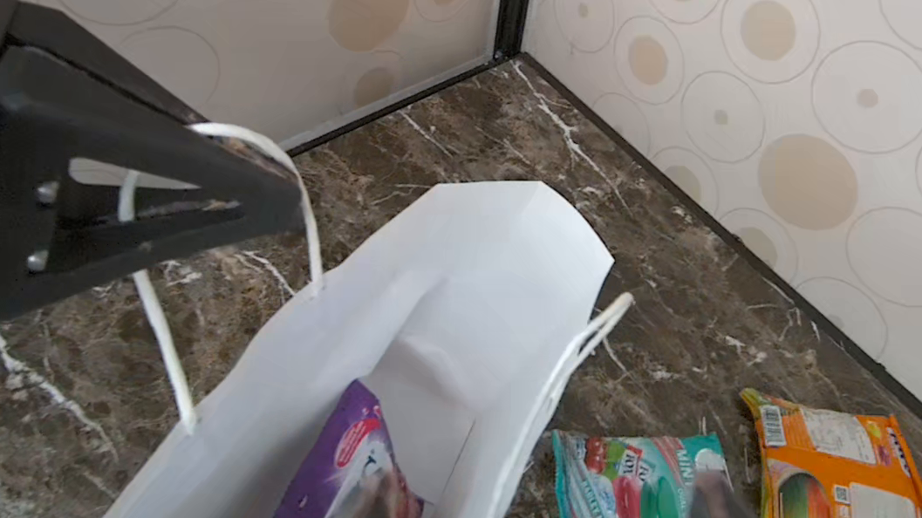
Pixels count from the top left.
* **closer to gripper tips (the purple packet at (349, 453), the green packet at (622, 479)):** purple packet
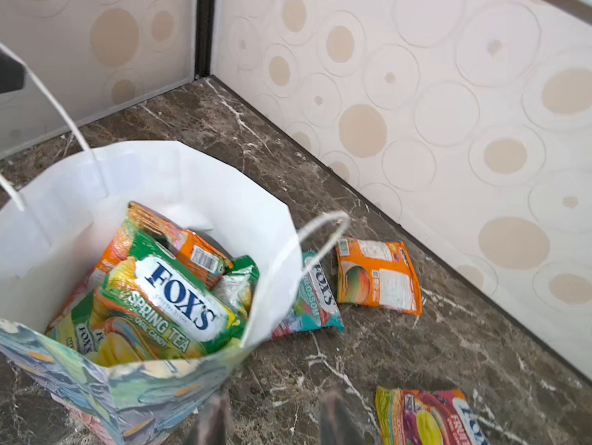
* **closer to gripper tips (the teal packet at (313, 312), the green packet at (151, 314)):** green packet
